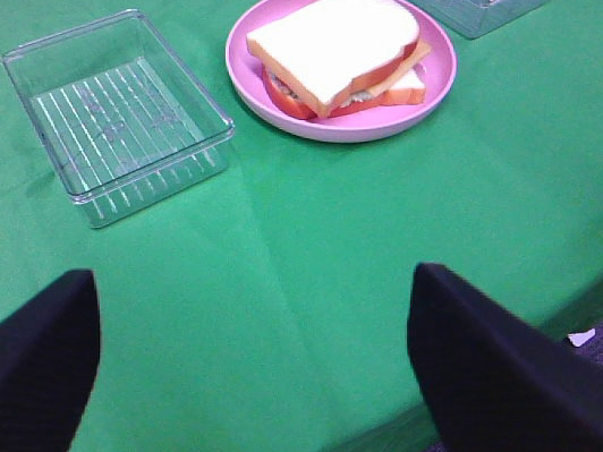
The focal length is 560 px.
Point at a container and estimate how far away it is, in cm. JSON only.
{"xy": [132, 131], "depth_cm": 49.4}
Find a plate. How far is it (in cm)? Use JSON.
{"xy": [381, 121], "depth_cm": 48.9}
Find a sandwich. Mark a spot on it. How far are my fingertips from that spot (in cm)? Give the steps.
Where the fingertips would meet: pixel (251, 305), depth: about 12.1 cm
Sandwich: pixel (342, 53), depth: about 48.6 cm
Forward = object depth - fingertip depth = 48.6 - 12.1 = 36.5 cm
Right of the fingertips: about 7.9 cm
Down from the fingertips: about -12.3 cm
Distance = sqrt(forward^2 + right^2 + down^2) = sqrt(36.5^2 + 7.9^2 + (-12.3)^2) = 39.3 cm
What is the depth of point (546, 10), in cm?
60.4
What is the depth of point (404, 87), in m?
0.494
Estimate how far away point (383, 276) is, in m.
0.398
